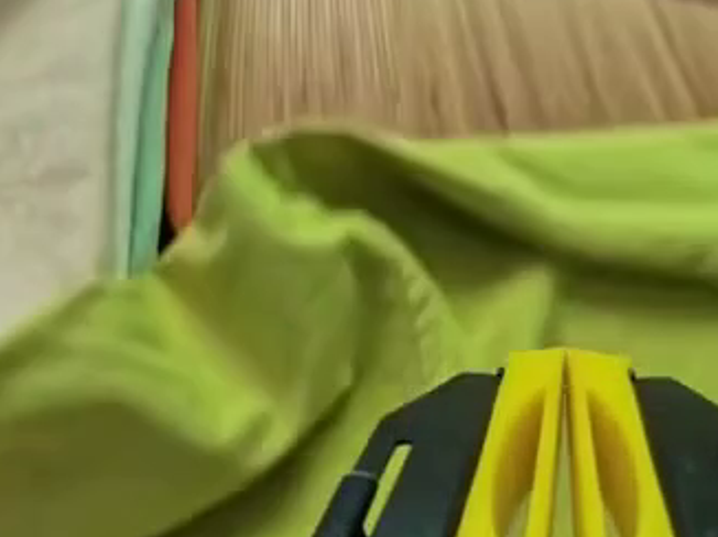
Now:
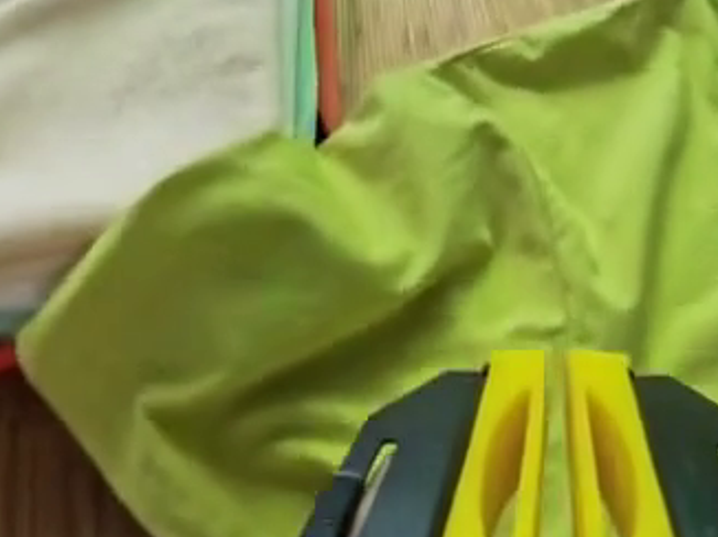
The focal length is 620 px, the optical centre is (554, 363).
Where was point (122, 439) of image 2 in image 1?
out of view
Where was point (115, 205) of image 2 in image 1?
out of view
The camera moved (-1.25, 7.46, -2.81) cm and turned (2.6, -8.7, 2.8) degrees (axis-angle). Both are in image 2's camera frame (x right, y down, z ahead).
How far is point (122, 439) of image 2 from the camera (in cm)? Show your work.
Match in image 1: out of view, so can't triangulate
Depth by eye ≈ 18.3 cm
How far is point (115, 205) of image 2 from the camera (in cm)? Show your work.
Match in image 1: out of view, so can't triangulate
Depth by eye ≈ 17.7 cm
